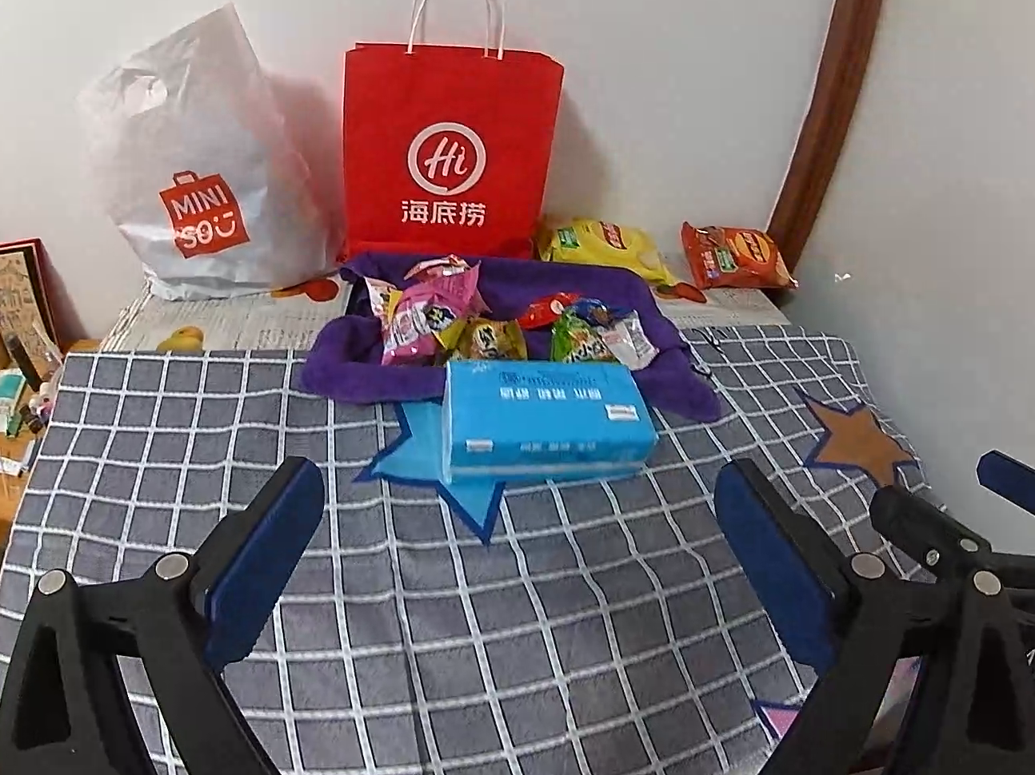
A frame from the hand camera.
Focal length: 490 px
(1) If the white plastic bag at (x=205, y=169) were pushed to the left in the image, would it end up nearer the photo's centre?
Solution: no
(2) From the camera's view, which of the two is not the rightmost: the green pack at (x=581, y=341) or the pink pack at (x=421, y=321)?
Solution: the pink pack
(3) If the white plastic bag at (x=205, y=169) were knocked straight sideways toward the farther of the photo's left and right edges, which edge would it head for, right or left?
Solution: right
